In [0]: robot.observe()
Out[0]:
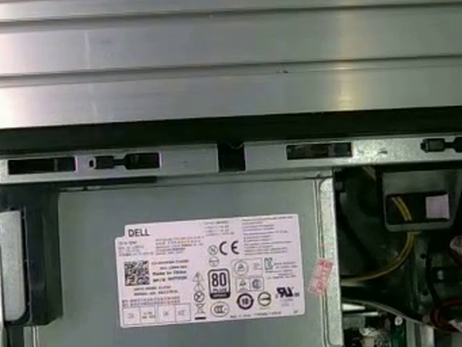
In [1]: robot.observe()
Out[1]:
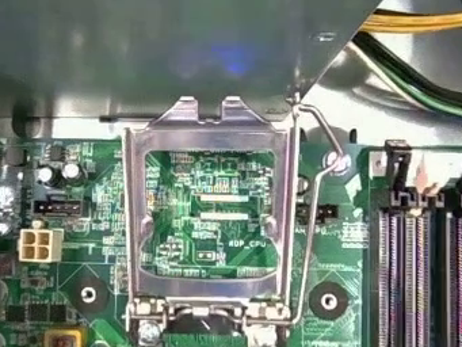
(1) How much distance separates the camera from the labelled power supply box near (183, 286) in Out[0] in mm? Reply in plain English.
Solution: It's about 221 millimetres away.
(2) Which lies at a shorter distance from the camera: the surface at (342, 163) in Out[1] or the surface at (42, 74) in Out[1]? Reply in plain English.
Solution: The surface at (42, 74) in Out[1] is the nearer one.
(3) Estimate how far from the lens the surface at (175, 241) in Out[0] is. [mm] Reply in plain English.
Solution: The surface at (175, 241) in Out[0] sits about 222 millimetres away.
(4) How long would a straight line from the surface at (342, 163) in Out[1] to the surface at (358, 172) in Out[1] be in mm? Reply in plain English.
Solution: Estimated: 7 millimetres.
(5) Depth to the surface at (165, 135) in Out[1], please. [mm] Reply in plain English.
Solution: The depth is 148 millimetres.
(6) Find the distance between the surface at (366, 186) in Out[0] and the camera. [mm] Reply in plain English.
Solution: The camera is 395 millimetres from the surface at (366, 186) in Out[0].
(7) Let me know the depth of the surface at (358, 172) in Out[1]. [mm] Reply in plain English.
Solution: Looks like 175 millimetres.
